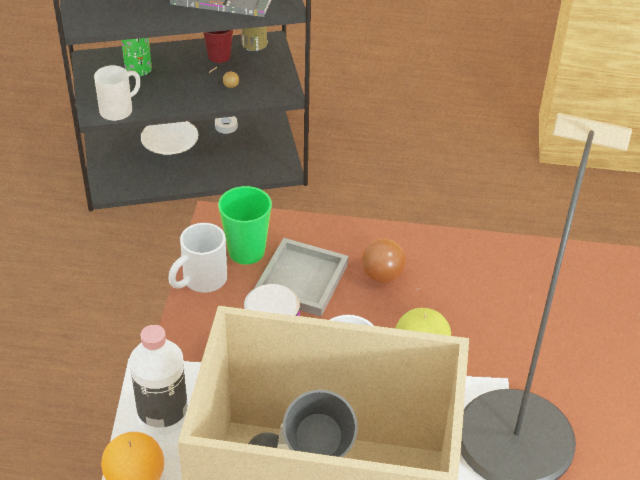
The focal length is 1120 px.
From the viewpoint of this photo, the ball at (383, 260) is 1.6 metres away.
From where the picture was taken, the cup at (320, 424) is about 1.3 metres away.
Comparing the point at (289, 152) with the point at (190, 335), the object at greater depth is the point at (289, 152).
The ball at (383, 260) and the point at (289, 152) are 1.4 metres apart.
